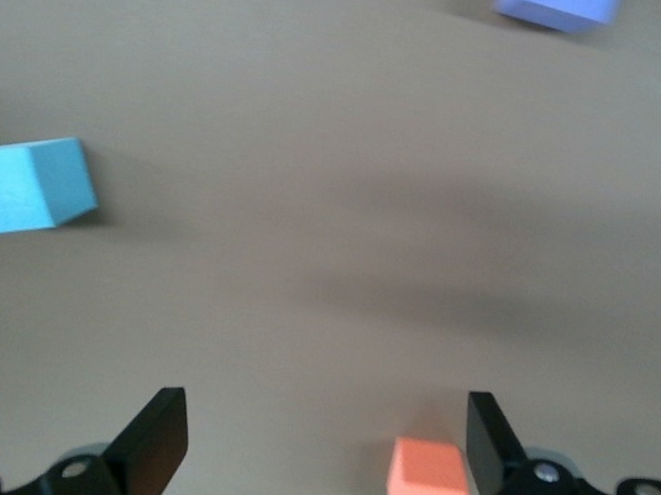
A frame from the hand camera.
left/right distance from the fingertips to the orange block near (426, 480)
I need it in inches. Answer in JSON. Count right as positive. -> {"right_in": 2.8}
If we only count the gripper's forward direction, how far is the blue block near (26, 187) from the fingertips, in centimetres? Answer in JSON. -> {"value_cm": 18.7}
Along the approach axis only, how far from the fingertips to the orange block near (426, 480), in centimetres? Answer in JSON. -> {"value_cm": 24.1}
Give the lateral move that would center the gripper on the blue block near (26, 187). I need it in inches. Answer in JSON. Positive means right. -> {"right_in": -9.0}
